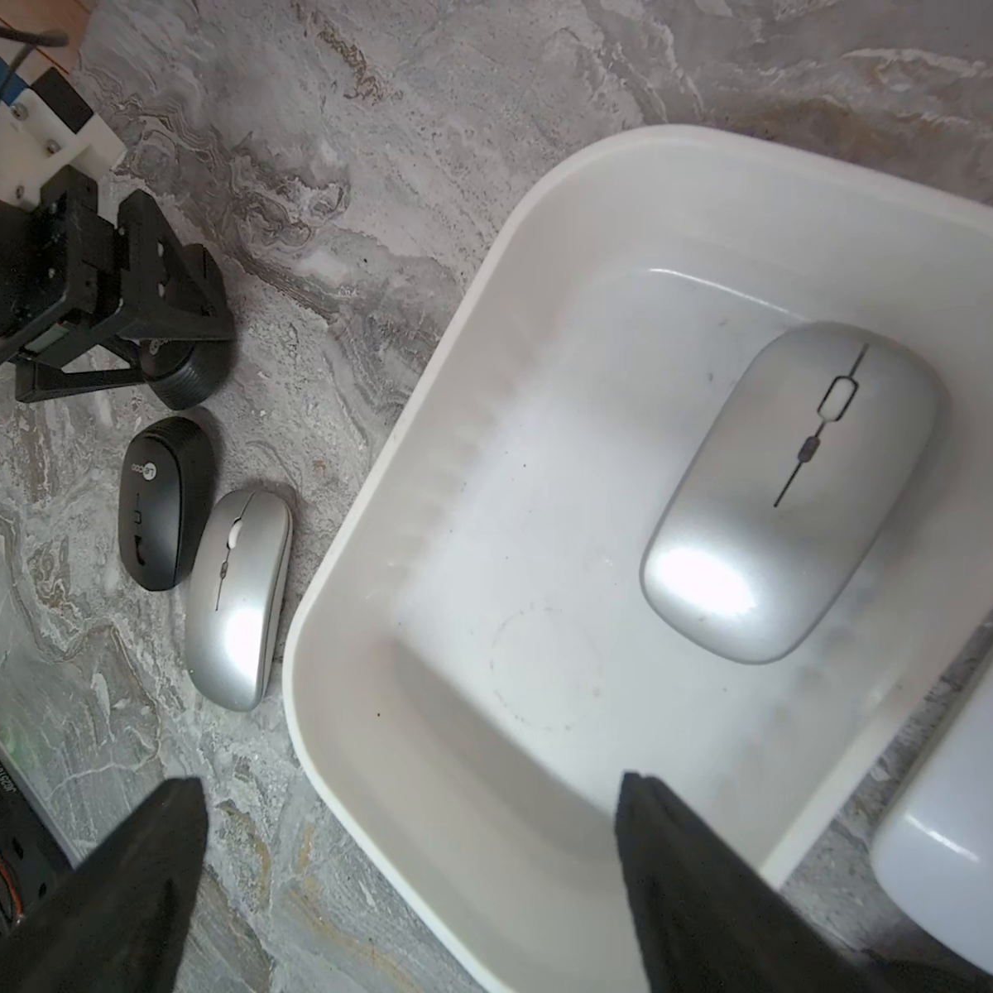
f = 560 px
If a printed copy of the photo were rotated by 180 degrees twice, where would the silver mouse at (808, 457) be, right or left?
right
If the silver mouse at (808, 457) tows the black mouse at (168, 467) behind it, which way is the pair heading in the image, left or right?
right
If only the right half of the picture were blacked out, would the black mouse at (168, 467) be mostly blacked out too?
no
